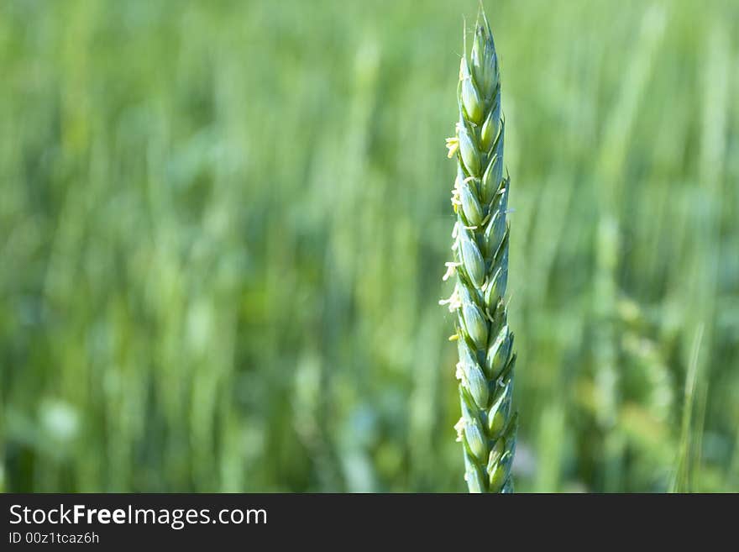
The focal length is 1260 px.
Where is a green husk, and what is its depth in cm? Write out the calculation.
Pixel: (482, 273)
Edge pixels: (479, 18), (489, 491)
Size in pixels = √((489 − 479)² + (491 − 18)²) = 473 px
Real size ≈ 8.5 cm
Distance = focal length × real size ÷ size in pixels = 1260 × 8.5 ÷ 473 = 22.6 cm
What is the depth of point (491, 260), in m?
0.225
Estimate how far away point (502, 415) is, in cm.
23.1
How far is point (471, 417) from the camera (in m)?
0.233
